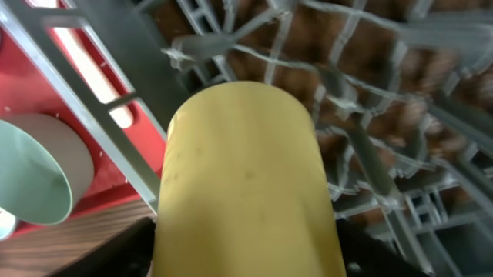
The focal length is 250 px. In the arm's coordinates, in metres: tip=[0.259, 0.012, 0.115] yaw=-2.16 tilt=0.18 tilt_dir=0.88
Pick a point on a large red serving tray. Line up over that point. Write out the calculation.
Large red serving tray: pixel (28, 95)
Spot straight below the gripper: (272, 121)
Offset right in the image ≈ -0.247 m
Offset up in the image ≈ 0.009 m
Image right, in the arm's axes = (cos(yaw), sin(yaw)) = (cos(-2.16), sin(-2.16)) = (-0.556, -0.831)
Image up, in the arm's axes = (-sin(yaw), cos(yaw)) = (0.831, -0.556)
Move = offset right × image right + offset up × image up = -0.247 × (-0.556, -0.831) + 0.009 × (0.831, -0.556) = (0.145, 0.200) m
New position = tip + move = (0.259, 0.012) + (0.145, 0.200) = (0.404, 0.212) m
Length of the move = √(0.145² + 0.200²) = 0.247 m
Lined up to begin with (within 0.02 m)? 0.247 ≥ 0.02, so no
